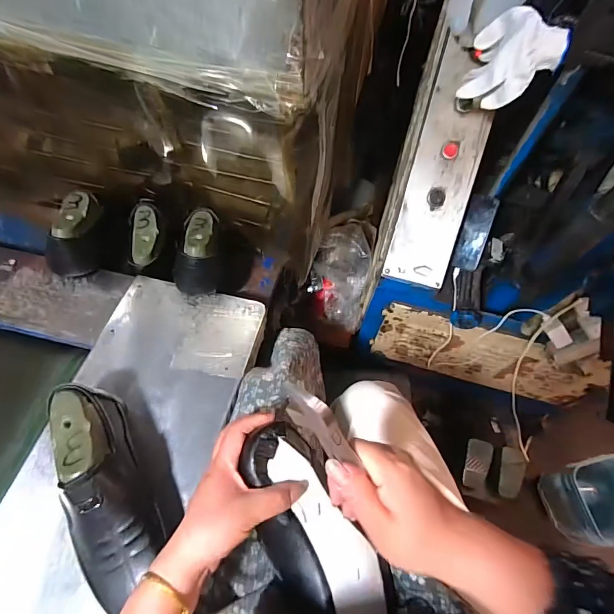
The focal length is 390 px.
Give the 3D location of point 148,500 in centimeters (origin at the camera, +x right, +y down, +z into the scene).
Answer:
(-17.5, 21.6, 43.8)

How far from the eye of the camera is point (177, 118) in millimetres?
550

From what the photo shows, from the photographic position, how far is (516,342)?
0.84 metres

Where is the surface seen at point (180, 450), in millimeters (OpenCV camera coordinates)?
(-164, 188, 513)

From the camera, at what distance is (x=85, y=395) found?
47.0 centimetres

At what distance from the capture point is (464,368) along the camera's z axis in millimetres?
1024

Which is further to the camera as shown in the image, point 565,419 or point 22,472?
point 565,419

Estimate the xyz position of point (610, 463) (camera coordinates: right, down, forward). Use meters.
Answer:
(0.898, 0.465, 1.100)

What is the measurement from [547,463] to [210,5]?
4.591 ft

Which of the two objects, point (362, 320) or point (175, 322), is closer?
point (175, 322)

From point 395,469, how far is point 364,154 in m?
1.37

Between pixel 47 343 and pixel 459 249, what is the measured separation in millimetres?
789

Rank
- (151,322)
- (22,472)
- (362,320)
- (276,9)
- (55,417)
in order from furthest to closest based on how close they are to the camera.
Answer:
(362,320)
(151,322)
(22,472)
(55,417)
(276,9)

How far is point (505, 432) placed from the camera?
120.7 centimetres

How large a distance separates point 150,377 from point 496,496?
43.17 inches

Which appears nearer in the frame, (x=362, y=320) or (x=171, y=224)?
(x=171, y=224)

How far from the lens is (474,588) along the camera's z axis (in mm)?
280

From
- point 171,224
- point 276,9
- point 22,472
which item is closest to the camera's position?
point 276,9

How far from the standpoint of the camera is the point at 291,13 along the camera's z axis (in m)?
0.36

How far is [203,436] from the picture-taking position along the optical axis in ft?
1.71

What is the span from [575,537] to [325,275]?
1.08 metres

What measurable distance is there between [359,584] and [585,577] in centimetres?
20.1

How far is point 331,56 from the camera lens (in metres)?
0.47
